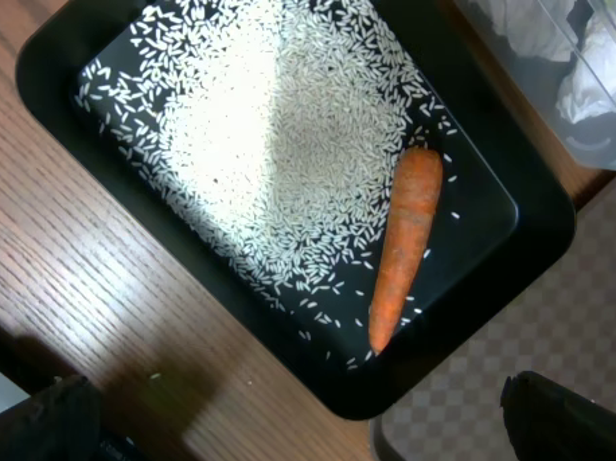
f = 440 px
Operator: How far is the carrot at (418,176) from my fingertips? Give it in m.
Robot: 0.183 m.
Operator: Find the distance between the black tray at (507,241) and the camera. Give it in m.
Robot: 0.291 m.
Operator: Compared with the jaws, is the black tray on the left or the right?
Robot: Right.
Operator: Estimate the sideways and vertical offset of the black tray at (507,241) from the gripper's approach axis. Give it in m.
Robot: Right 0.141 m / down 0.055 m.
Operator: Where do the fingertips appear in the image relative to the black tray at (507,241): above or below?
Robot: Below.
